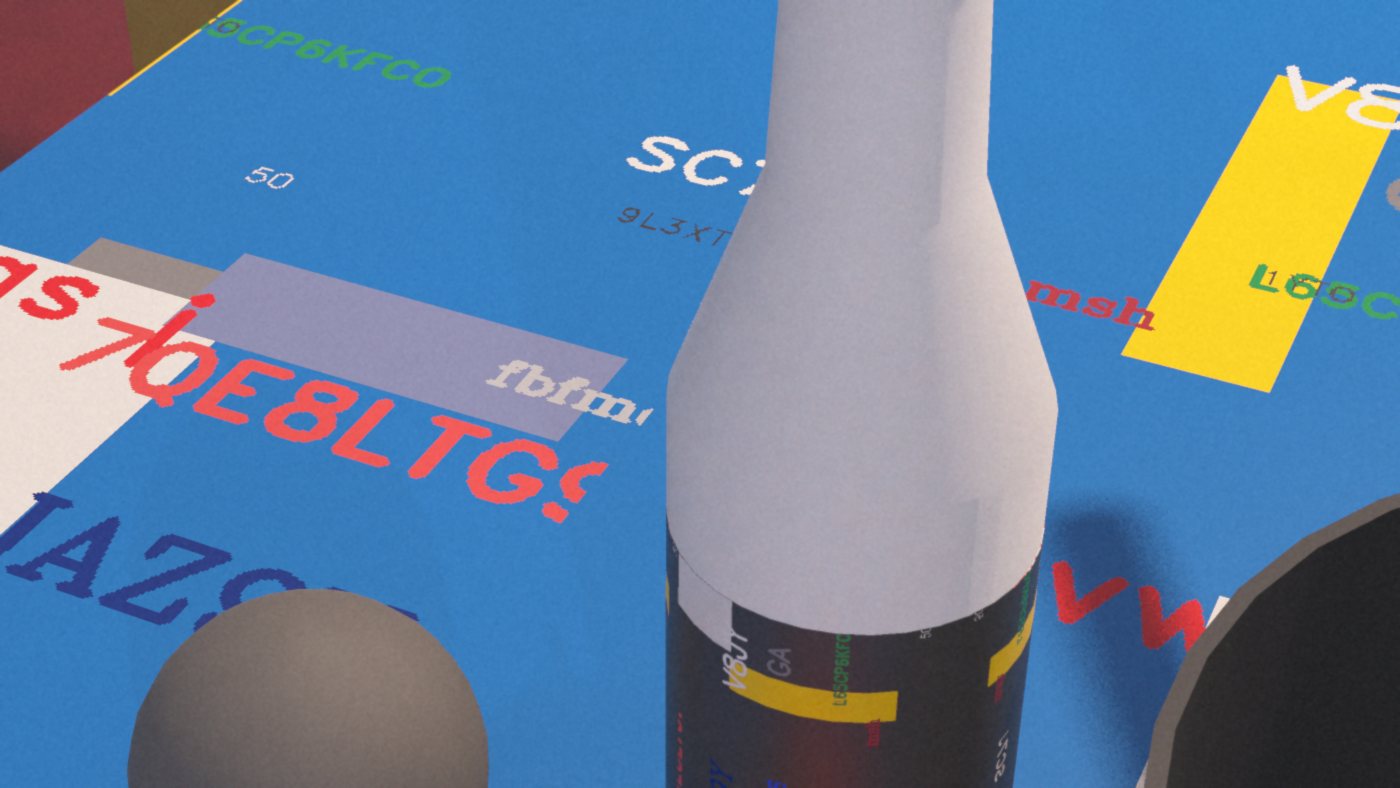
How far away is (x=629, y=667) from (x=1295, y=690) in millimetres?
171

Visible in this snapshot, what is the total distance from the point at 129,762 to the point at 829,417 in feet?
0.556

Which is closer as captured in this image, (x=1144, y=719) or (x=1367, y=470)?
(x=1144, y=719)

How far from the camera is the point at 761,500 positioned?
0.347 metres

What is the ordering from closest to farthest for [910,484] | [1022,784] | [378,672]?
[910,484]
[378,672]
[1022,784]

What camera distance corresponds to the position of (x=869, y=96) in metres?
0.320

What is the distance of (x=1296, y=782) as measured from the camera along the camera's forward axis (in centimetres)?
40.7

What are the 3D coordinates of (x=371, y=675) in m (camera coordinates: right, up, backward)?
(-0.058, -0.050, -0.424)

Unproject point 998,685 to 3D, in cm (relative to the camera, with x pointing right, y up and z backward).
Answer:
(4.7, -4.6, -37.6)

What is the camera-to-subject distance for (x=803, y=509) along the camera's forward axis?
34.4 centimetres

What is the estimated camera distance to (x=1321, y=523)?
0.562 m

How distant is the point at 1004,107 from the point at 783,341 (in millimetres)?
400

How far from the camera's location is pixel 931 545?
1.141ft

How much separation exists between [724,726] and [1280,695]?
0.299 ft

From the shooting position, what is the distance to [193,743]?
0.418m

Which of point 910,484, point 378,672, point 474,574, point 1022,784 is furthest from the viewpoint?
point 474,574

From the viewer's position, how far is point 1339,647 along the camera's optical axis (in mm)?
393

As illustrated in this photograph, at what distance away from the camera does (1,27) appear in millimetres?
2655

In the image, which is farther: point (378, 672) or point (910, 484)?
point (378, 672)

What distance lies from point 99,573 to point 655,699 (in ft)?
0.438

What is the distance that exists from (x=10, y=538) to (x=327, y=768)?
170 mm

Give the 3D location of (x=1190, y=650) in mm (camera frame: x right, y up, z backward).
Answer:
(73, -38, -354)
